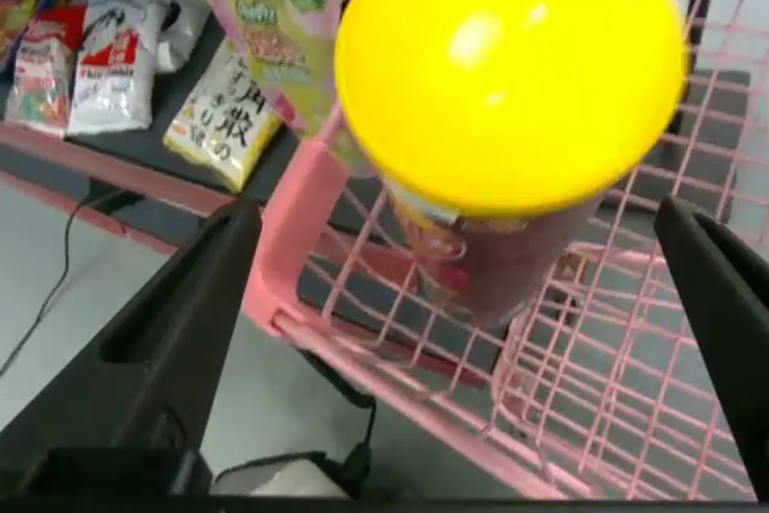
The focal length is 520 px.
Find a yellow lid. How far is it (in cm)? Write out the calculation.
Location: (509, 55)
Opposite edges: (336, 82), (681, 82)
Apparent span = 681 - 336 = 345 px
Actual span ≈ 6.6 cm
Depth = focal length × actual span / apparent span = 520 × 6.6 / 345 = 9.9 cm
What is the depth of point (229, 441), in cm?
94.9
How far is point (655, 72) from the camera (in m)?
0.091
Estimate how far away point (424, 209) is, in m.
0.108
